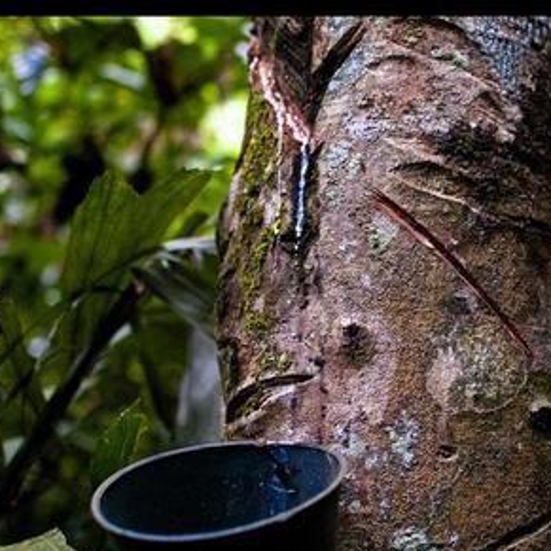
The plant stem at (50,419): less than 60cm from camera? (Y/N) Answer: N.
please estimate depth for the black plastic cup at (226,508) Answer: ~76.0cm.
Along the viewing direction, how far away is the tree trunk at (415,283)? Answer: ~80.9cm.
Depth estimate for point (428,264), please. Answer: ~81.3cm.
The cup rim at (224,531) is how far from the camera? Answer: ~68.0cm.
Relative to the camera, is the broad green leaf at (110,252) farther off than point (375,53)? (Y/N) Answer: Y.
